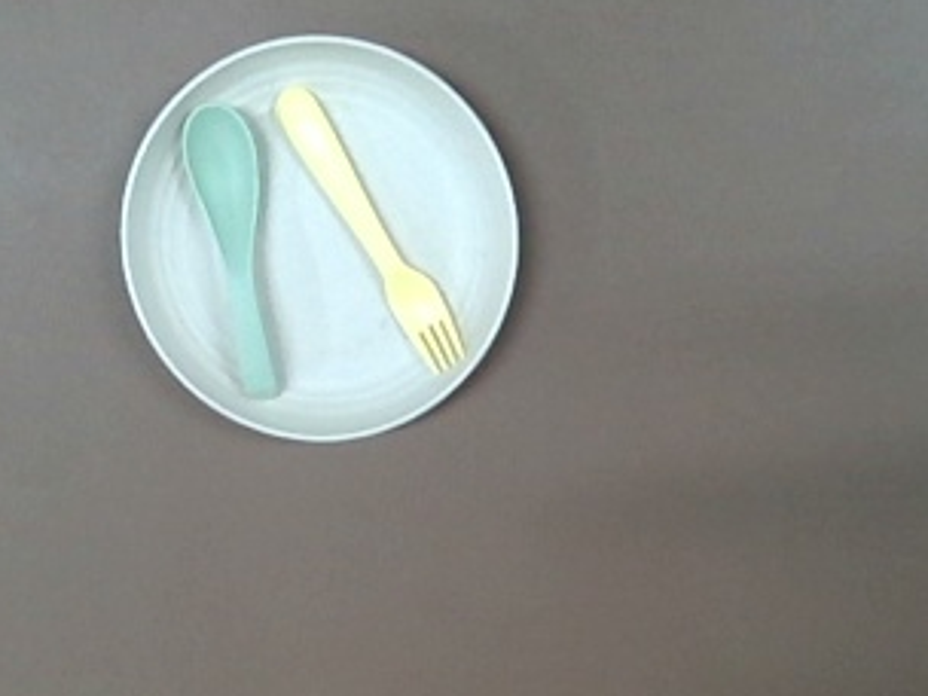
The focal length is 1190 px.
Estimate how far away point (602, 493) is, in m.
0.64
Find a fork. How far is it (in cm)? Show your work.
Pixel: (419, 306)
Opposite edges: (290, 87), (453, 366)
Apparent span = sqrt((453 - 290)^2 + (366 - 87)^2) = 323 px
Physical span ≈ 16.2 cm
Depth = focal length * physical span / apparent span = 1190 * 16.2 / 323 = 59.7 cm
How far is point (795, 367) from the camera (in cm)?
62.1
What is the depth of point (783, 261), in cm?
60.9
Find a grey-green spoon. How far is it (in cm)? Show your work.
Pixel: (224, 160)
Opposite edges: (213, 109), (261, 398)
Apparent span = sqrt((261 - 213)^2 + (398 - 109)^2) = 293 px
Physical span ≈ 14.8 cm
Depth = focal length * physical span / apparent span = 1190 * 14.8 / 293 = 60.1 cm
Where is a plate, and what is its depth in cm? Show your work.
Pixel: (419, 145)
Opposite edges: (320, 38), (320, 441)
Apparent span = 441 - 38 = 403 px
Physical span ≈ 20.3 cm
Depth = focal length * physical span / apparent span = 1190 * 20.3 / 403 = 59.9 cm
